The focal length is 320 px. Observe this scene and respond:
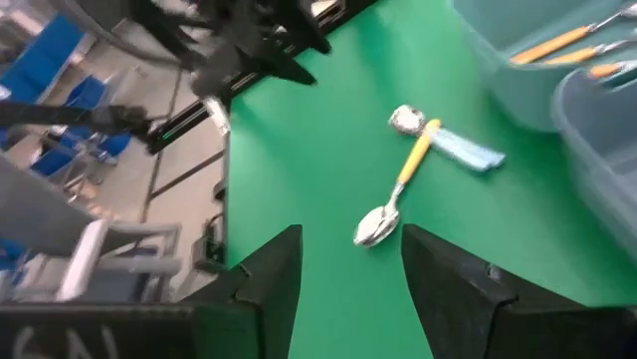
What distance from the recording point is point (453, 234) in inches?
13.14

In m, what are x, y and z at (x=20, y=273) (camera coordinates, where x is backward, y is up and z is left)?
(-2.785, -0.790, 2.624)

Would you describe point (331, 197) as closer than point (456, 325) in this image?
No

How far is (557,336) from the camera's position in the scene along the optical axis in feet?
0.148

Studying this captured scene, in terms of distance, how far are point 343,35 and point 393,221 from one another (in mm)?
446

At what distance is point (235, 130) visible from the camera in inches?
26.72

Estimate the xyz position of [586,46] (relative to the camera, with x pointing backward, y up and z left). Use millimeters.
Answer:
(-359, 153, -298)

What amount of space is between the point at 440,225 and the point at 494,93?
0.170 meters

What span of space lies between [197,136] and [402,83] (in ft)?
8.433

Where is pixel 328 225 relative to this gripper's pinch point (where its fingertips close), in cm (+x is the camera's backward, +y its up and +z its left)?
(-31.5, -3.8, 0.1)

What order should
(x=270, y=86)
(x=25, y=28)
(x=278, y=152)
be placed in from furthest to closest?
(x=25, y=28) → (x=270, y=86) → (x=278, y=152)

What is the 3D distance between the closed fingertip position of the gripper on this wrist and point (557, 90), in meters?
0.216

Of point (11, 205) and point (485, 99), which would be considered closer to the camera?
point (485, 99)

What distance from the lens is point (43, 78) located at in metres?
3.105

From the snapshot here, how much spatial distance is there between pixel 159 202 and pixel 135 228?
134.7cm

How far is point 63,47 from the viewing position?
10.757ft

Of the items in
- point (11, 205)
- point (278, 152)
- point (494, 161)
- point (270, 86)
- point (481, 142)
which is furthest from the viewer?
point (11, 205)

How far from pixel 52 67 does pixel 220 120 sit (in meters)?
3.626

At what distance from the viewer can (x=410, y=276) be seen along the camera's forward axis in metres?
0.098

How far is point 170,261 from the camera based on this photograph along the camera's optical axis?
127.8cm

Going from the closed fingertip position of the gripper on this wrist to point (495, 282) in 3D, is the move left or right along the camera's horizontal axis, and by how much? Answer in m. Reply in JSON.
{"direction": "right", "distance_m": 0.025}

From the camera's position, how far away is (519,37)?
39.5 centimetres

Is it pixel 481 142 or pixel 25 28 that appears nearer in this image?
pixel 481 142

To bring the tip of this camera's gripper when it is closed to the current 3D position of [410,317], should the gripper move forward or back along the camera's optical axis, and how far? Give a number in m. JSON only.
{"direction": "forward", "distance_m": 0.205}

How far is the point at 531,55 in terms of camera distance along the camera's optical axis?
0.379m

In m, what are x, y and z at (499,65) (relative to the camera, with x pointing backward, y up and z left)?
(-0.282, 0.104, -0.157)

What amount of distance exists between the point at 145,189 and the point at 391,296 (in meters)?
2.891
